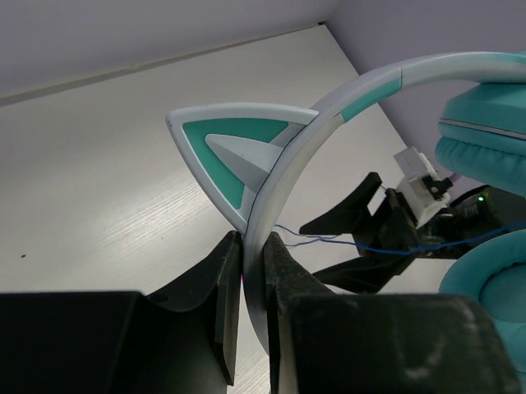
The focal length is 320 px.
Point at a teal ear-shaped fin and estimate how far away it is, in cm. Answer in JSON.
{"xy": [231, 144], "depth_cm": 11.2}
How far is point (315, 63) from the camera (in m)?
0.790
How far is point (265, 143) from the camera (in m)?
0.113
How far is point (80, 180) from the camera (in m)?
0.474
